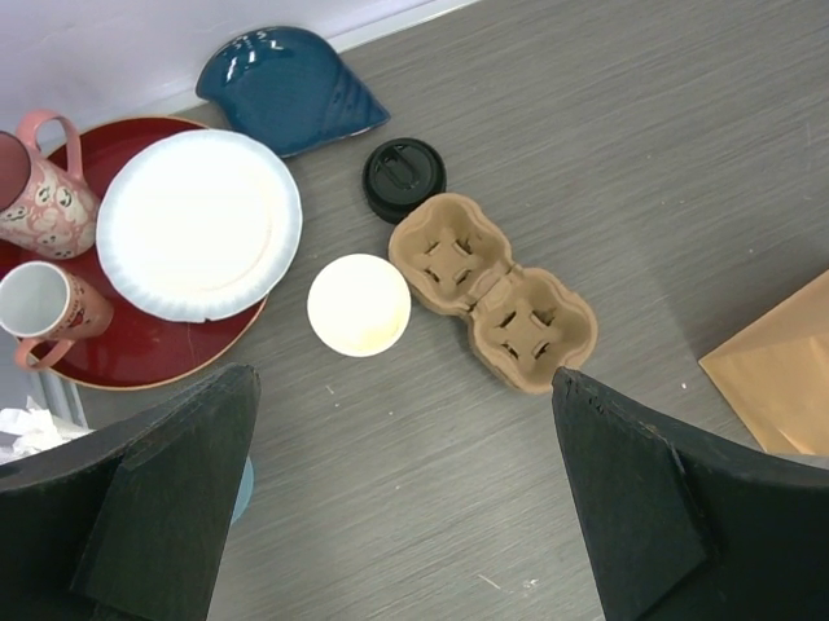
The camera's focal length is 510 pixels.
- If the arm is centered on the lidless cup and needs to be centered on the lumpy moulded-pulp carrier, does it move left or right in the camera view?
= right
- Approaching the lidless cup to sweep it over to the lumpy moulded-pulp carrier: come at it from the left or right, in camera terms?
= left
